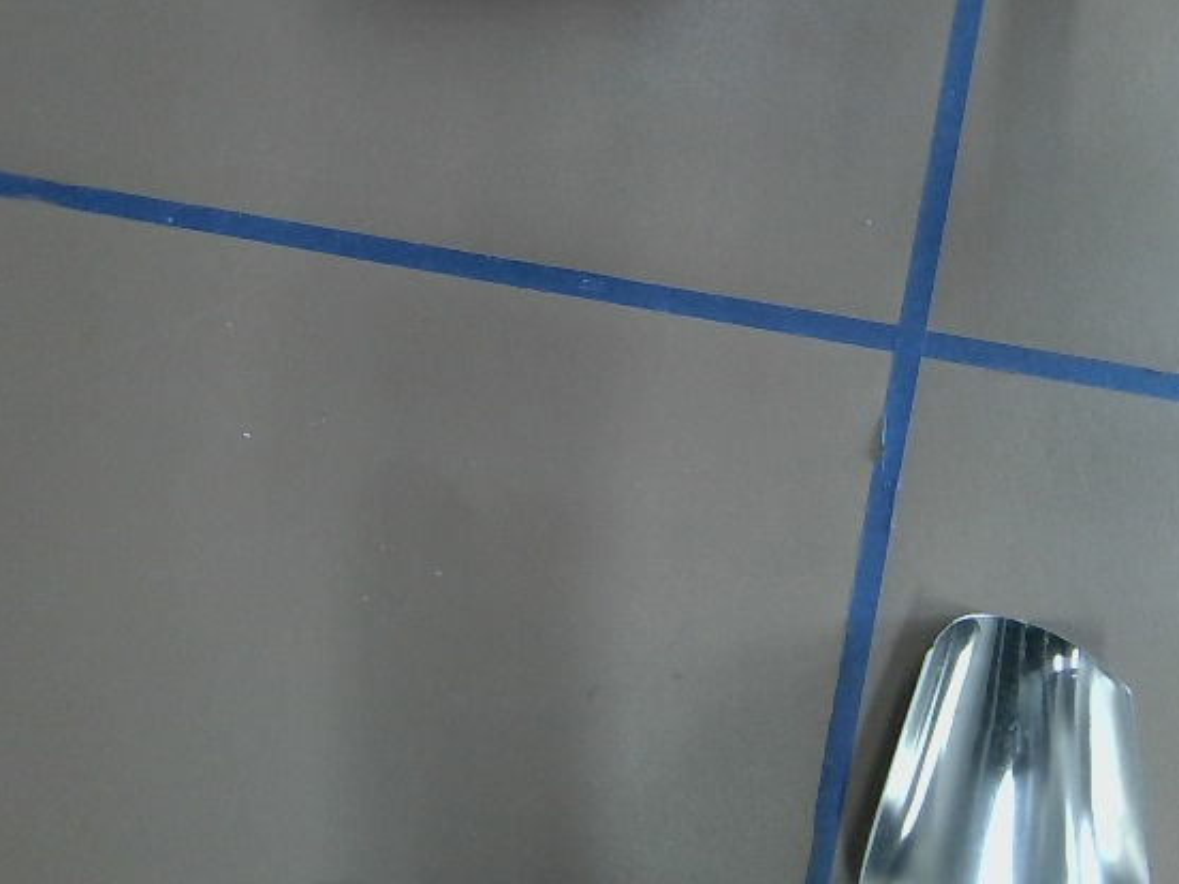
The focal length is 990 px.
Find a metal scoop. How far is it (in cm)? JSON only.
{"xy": [1013, 778], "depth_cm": 34.8}
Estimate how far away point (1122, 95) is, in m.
0.367
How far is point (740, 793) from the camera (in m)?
0.365
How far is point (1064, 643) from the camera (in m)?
0.353
